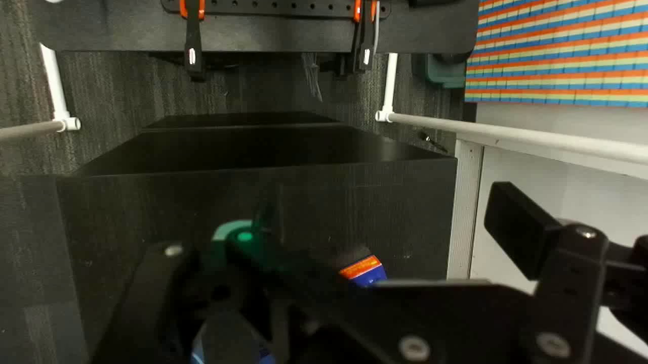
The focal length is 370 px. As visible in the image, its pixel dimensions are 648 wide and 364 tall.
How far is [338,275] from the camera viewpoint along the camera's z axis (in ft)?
0.29

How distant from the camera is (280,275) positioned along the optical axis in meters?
0.09

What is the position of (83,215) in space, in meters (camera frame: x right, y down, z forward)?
(-0.271, 0.036, 0.415)

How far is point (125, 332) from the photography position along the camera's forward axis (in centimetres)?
7.6

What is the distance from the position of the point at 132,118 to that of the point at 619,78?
1459 mm

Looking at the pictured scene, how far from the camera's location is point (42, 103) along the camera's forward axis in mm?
1157

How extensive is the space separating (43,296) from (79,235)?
1.16 metres

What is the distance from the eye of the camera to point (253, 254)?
103 mm

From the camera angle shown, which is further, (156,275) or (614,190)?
(614,190)

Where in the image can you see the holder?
(369, 273)

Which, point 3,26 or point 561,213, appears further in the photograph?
point 561,213

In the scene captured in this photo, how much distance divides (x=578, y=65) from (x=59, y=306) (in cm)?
186.9

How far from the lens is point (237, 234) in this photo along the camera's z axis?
113 millimetres

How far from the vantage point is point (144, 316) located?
8.0 cm

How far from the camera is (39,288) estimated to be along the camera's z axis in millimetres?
1274

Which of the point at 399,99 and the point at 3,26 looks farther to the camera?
the point at 399,99

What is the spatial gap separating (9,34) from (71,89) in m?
0.21

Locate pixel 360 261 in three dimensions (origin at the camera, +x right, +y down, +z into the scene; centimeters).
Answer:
(4.9, 11.2, 53.4)
